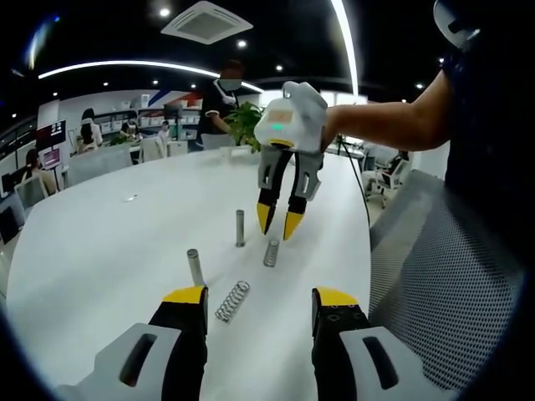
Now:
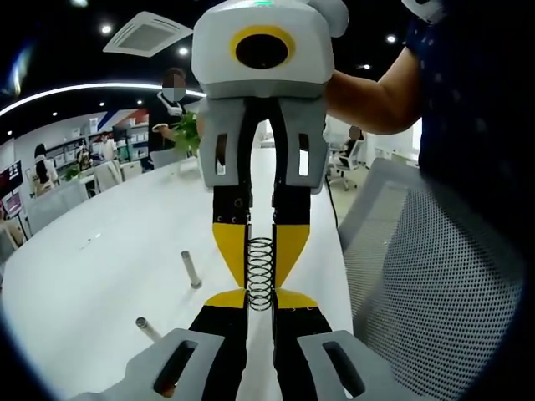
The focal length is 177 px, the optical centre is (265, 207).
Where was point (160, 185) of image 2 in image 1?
[209, 164]
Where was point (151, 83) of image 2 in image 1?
[208, 69]
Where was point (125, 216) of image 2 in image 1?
[174, 183]
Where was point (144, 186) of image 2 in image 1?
[193, 162]
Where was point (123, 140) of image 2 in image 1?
[173, 119]
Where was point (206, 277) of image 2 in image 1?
[249, 240]
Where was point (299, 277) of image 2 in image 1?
[331, 258]
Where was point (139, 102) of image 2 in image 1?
[193, 86]
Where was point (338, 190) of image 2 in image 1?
[376, 205]
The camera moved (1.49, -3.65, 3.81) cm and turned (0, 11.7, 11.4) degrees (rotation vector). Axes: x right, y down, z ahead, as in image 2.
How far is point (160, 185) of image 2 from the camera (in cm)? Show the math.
Match in image 1: (209, 164)
Lens distortion: too large to triangulate
Depth by eye ≈ 68.9 cm
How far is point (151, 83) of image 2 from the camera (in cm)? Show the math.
Match in image 1: (208, 69)
Lens distortion: too large to triangulate
Depth by eye ≈ 261.2 cm
